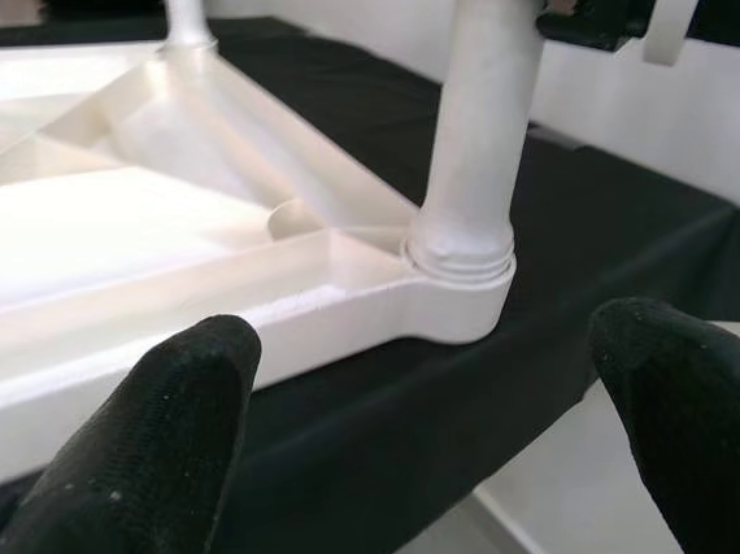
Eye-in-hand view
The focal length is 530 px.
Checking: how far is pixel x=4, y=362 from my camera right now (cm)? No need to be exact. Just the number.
19
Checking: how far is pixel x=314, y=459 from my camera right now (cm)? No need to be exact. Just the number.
22
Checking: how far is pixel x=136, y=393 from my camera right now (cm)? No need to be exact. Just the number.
7
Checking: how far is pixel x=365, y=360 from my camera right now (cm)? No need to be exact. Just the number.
25
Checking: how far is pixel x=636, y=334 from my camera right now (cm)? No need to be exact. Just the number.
8
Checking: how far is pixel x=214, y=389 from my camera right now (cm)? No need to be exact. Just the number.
8
